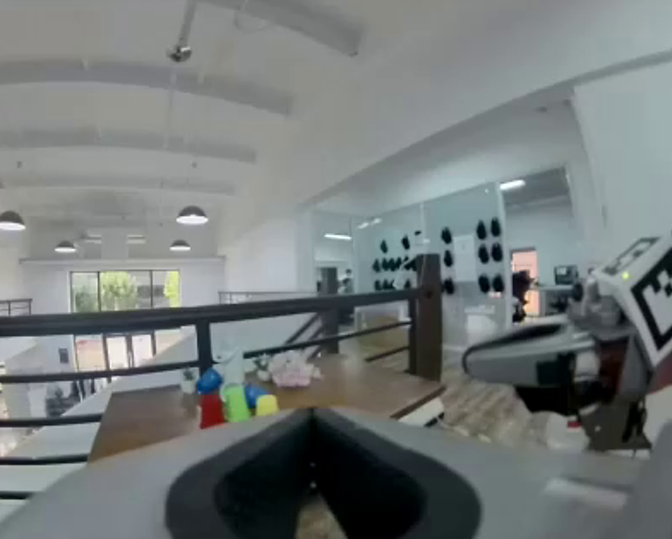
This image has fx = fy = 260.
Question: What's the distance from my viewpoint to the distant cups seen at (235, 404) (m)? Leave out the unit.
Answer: 0.612

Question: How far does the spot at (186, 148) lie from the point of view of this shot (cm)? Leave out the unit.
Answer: 370.4

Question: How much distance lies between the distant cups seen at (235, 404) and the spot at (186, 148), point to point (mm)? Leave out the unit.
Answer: 4507

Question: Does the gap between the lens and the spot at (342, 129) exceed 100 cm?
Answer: yes

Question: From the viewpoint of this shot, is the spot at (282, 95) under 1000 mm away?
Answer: no

